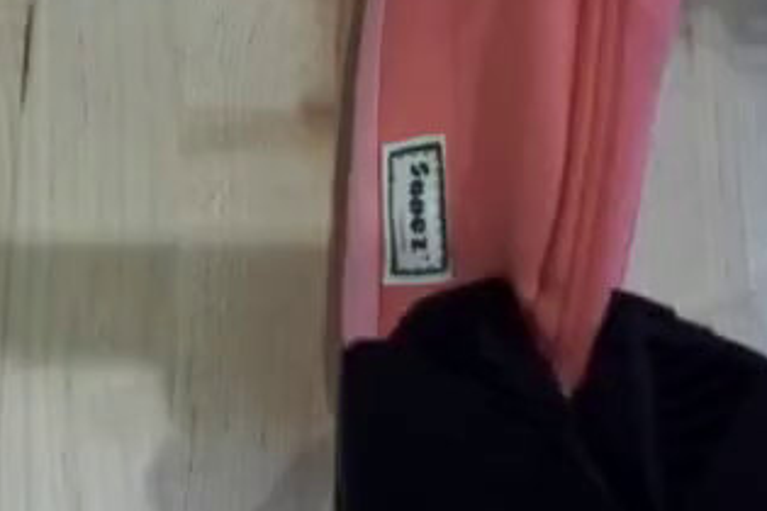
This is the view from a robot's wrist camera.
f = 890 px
camera depth of the small white label seen at 417,264: 20.2 centimeters
the small white label seen at 417,264 overall length: 3.4 centimeters
